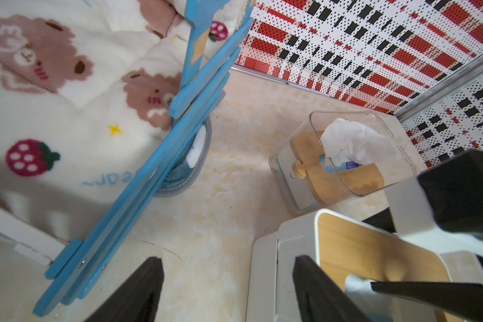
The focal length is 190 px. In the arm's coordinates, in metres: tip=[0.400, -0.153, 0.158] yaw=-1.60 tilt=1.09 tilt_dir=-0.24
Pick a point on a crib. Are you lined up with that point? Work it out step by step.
Crib: pixel (78, 260)
Spot straight below the gripper: (177, 283)
Offset right in the picture ≈ -0.074 m
Offset up in the picture ≈ 0.005 m
Picture right, in the arm's axes = (cos(yaw), sin(yaw)) = (cos(-1.60), sin(-1.60)) = (-0.029, -1.000)
Picture up, in the arm's axes = (-sin(yaw), cos(yaw)) = (1.000, -0.029)
Move = offset right × picture right + offset up × picture up = -0.074 × (-0.029, -1.000) + 0.005 × (1.000, -0.029) = (0.007, 0.074) m
Target = tip + move = (0.400, -0.153) + (0.007, 0.074) = (0.407, -0.079) m
Length of the move = √(0.007² + 0.074²) = 0.074 m
Lined up (within 0.02 m)? 0.074 ≥ 0.02, so no
